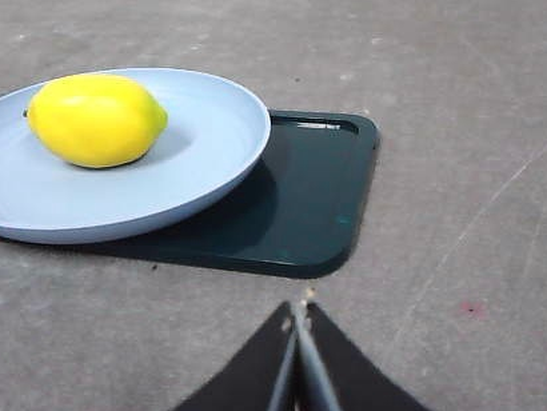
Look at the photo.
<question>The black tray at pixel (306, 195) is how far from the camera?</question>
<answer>35.0 centimeters</answer>
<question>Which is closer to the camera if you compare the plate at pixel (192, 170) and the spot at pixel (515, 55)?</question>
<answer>The plate at pixel (192, 170)</answer>
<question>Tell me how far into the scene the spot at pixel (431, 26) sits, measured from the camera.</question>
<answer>57.5 centimeters</answer>
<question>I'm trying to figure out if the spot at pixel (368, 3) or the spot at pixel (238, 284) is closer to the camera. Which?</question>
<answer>The spot at pixel (238, 284)</answer>
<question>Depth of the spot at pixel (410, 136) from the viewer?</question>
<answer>40.7 centimeters</answer>
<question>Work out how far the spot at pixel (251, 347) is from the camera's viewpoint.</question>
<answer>10.5 centimeters</answer>
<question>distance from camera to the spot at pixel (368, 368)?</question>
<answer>9.8 centimeters</answer>
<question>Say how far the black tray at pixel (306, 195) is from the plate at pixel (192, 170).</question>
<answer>7.2 centimeters</answer>
